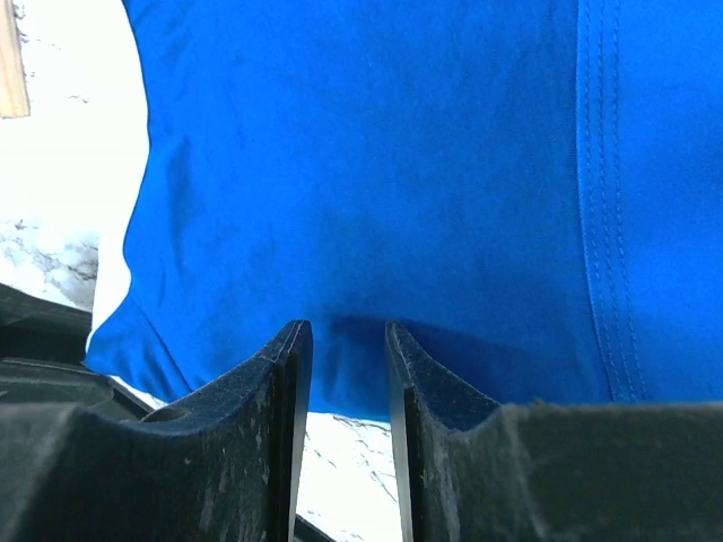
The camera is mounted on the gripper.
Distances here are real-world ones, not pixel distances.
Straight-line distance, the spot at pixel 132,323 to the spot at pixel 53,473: 17.7 centimeters.
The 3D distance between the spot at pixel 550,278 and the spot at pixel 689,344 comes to 3.5 centimeters.
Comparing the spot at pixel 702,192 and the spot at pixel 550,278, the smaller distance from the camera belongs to the spot at pixel 702,192.
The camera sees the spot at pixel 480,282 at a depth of 13.0 centimeters.
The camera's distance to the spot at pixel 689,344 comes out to 10.3 centimeters.
